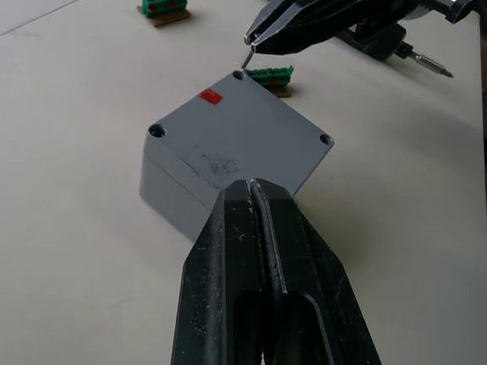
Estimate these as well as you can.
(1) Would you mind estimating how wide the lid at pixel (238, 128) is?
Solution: approx. 69 mm
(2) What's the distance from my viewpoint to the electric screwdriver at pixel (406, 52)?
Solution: approx. 350 mm
